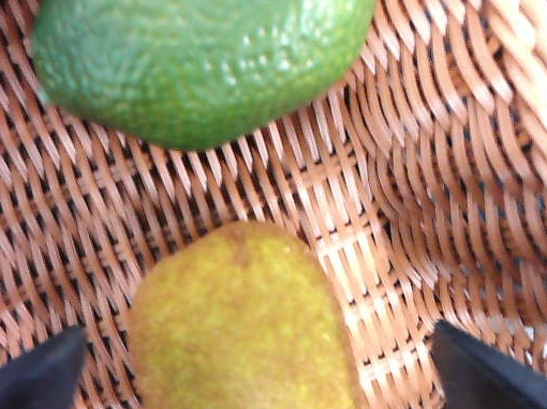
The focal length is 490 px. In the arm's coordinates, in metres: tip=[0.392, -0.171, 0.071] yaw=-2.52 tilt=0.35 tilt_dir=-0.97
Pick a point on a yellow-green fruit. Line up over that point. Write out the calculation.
Yellow-green fruit: pixel (247, 352)
Where the gripper would land: (264, 335)
Offset right in the image: about -0.005 m
Offset up in the image: about -0.002 m
Image right, in the arm's axes = (cos(yaw), sin(yaw)) = (cos(-2.52), sin(-2.52)) = (-0.813, -0.582)
Image up, in the arm's axes = (-sin(yaw), cos(yaw)) = (0.582, -0.813)
Move = offset right * image right + offset up * image up = -0.005 * (-0.813, -0.582) + (-0.002) * (0.582, -0.813) = (0.003, 0.005) m
Goal = tip + move = (0.392, -0.171) + (0.003, 0.005) = (0.395, -0.166) m
Length of the move = sqrt(0.003^2 + 0.005^2) = 0.006 m
Lined up to begin with (within 0.02 m)? 0.006 < 0.02, so yes
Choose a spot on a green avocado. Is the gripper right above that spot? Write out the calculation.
Green avocado: pixel (204, 42)
Where the gripper would land: (264, 335)
Offset right in the image: about -0.012 m
Offset up in the image: about 0.067 m
Image right, in the arm's axes = (cos(yaw), sin(yaw)) = (cos(-2.52), sin(-2.52)) = (-0.813, -0.582)
Image up, in the arm's axes = (-sin(yaw), cos(yaw)) = (0.582, -0.813)
Move = offset right * image right + offset up * image up = -0.012 * (-0.813, -0.582) + 0.067 * (0.582, -0.813) = (0.049, -0.047) m
Goal = tip + move = (0.392, -0.171) + (0.049, -0.047) = (0.441, -0.218) m
Length of the move = sqrt(0.049^2 + (-0.047)^2) = 0.068 m
Lined up (within 0.02 m)? 0.068 >= 0.02, so no
